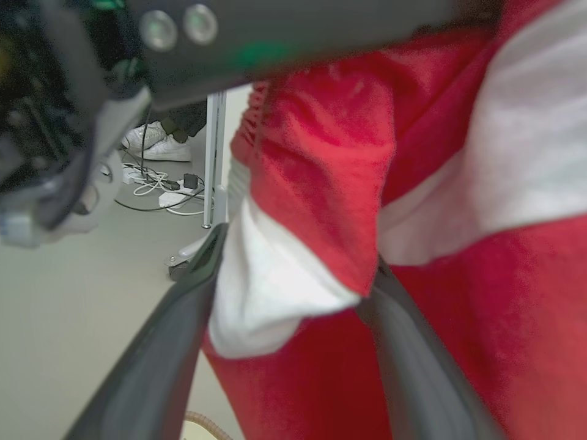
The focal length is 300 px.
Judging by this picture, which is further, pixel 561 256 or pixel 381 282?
pixel 381 282

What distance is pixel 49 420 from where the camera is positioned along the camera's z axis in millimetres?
499

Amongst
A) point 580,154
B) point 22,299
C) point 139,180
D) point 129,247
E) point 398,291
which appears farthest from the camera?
point 139,180

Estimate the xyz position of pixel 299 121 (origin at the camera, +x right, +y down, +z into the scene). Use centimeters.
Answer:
(0.1, -2.2, 6.6)

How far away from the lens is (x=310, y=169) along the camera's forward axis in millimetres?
68

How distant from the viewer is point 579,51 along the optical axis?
46 millimetres

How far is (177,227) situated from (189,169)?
0.664 metres

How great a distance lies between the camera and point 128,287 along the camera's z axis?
808mm

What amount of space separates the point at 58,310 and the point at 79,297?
0.175 ft

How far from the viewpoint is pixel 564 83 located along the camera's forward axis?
0.158ft

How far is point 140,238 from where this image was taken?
3.325ft

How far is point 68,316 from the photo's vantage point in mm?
696

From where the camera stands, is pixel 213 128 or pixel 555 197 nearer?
pixel 555 197

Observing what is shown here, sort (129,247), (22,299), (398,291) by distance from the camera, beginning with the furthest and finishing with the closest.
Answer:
(129,247)
(22,299)
(398,291)

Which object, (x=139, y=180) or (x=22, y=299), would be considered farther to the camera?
(x=139, y=180)

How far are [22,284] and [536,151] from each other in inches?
41.19

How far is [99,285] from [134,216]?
0.391 metres

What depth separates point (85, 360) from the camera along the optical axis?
0.607 meters

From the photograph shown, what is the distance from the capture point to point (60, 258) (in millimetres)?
867

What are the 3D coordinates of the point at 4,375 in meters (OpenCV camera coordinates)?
(-0.561, 0.303, 0.549)

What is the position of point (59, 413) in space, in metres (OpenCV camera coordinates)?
(-0.419, 0.347, 0.512)

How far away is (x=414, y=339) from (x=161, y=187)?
4.698 feet
